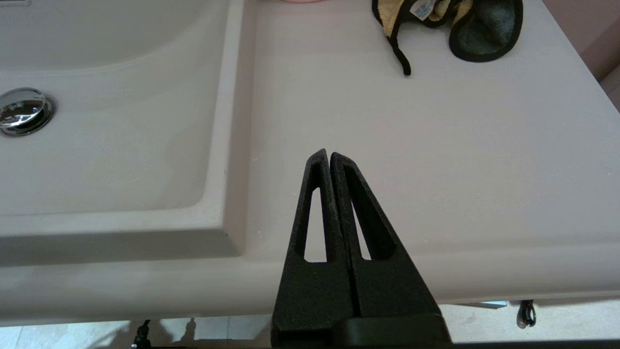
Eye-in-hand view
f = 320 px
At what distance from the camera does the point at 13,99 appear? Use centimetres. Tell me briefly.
37.8cm from the camera.
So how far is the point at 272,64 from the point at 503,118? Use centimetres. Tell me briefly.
Roughly 23.5cm in a straight line.
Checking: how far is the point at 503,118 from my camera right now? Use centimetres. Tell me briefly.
Maybe 30.2cm.
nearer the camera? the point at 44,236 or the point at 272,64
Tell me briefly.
The point at 44,236 is the nearer one.
